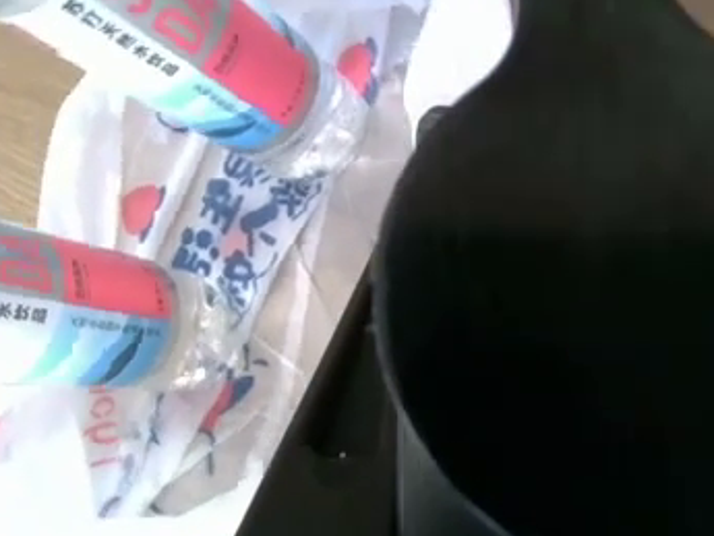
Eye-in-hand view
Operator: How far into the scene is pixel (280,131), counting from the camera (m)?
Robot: The camera is 0.291 m from pixel (280,131).
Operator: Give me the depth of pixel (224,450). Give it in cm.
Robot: 33.4 cm or so.
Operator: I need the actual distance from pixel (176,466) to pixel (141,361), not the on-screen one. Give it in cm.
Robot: I'd say 7.7 cm.
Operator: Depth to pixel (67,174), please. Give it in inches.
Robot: Roughly 14.5 in from the viewpoint.
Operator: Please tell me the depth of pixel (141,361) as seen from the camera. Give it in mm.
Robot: Estimated at 294 mm.
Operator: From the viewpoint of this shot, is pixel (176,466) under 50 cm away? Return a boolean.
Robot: true
